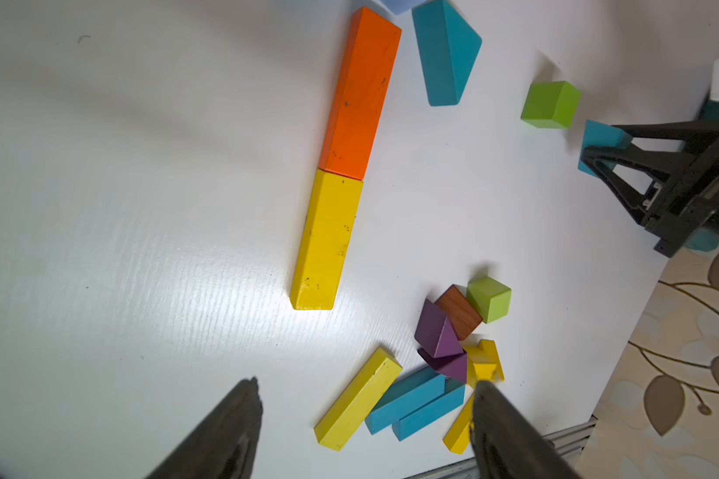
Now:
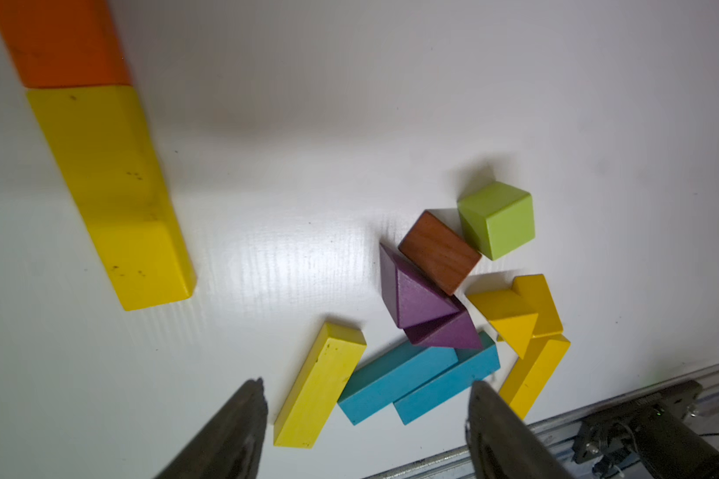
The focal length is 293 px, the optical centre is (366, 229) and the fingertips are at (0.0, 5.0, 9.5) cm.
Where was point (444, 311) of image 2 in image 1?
[457, 351]
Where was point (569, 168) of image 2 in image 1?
[521, 278]
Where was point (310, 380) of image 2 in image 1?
[364, 388]
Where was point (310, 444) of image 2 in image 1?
[341, 447]
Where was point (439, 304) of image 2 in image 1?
[456, 345]
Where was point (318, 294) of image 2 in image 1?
[381, 326]
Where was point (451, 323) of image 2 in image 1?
[458, 360]
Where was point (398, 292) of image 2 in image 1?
[441, 331]
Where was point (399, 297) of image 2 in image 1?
[440, 335]
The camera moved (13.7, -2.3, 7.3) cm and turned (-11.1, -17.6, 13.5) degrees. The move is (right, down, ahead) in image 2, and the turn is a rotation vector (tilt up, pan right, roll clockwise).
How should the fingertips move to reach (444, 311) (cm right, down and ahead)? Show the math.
In image 1: (457, 351)
Lens distortion: small
Corrected for the turn = (457, 351) rotated by (11.1, 17.6, -13.5) degrees = (584, 266)
Shift in x = 584 - 444 = 140 px
Pixels from centre = 584 - 366 = 218 px
Depth = (focal length × move right - pixels from centre × move ahead) / shift = (293 × 13.7 - 218 × 7.3) / 140 = (4014.1 - 1591.4) / 140 = 2422.7 / 140 = 17.3 cm
Right of the camera ≈ 4.6 cm
Down from the camera ≈ 4.5 cm
From the fingertips = (right, down, depth) - fingertips = (4.6, 4.5, 17.3) - (0.0, 5.0, 9.5) = (4.6, -0.5, 7.8) cm
If I closed now, would that point be between the fingertips? no
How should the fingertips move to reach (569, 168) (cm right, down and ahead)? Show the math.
In image 1: (521, 278)
Lens distortion: small
Corrected for the turn = (521, 278) rotated by (11.1, 17.6, -13.5) degrees = (665, 166)
Shift in x = 665 - 569 = 96 px
Pixels from centre = 665 - 366 = 299 px
Depth = (focal length × move right - pixels from centre × move ahead) / shift = (293 × 13.7 - 299 × 7.3) / 96 = (4014.1 - 2182.7) / 96 = 1831.4 / 96 = 19.1 cm
Right of the camera ≈ 13.2 cm
Down from the camera ≈ -3.7 cm
From the fingertips = (right, down, depth) - fingertips = (13.2, -3.7, 19.1) - (0.0, 5.0, 9.5) = (13.2, -8.7, 9.6) cm
If I closed now, would that point be between the fingertips? no
